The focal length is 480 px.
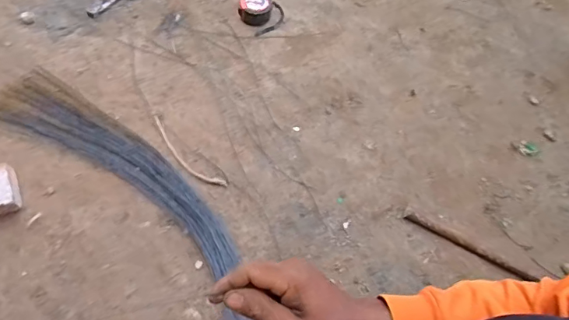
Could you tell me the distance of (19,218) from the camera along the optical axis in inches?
31.94

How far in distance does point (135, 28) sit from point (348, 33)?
48.8 cm

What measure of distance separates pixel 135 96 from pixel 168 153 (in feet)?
0.549

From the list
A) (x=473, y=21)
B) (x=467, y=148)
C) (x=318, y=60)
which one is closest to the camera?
(x=467, y=148)

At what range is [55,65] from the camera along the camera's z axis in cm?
100.9

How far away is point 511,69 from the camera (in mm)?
1067

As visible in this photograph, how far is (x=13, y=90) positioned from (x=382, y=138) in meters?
0.741

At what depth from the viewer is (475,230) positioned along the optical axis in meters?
0.836

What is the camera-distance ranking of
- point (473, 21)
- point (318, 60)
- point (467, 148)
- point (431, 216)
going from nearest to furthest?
point (431, 216)
point (467, 148)
point (318, 60)
point (473, 21)

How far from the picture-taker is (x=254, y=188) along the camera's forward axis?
2.791 ft

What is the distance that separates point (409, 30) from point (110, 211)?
2.484 feet

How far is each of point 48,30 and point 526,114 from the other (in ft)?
3.427

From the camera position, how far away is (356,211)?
2.741 ft

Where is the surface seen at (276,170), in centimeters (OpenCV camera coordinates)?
(-1.4, 1.8, 87.9)

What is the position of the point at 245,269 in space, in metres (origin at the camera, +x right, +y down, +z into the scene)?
(-0.033, 0.093, 0.417)

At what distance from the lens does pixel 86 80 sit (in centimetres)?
99.0

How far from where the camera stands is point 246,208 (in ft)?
2.751

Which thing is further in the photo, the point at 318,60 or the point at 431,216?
the point at 318,60

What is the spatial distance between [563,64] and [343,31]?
496mm

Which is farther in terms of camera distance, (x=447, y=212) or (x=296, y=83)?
(x=296, y=83)

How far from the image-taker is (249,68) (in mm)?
1028

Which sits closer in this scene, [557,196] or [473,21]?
[557,196]

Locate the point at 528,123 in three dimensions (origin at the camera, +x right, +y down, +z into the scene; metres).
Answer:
(0.498, -0.075, 0.984)
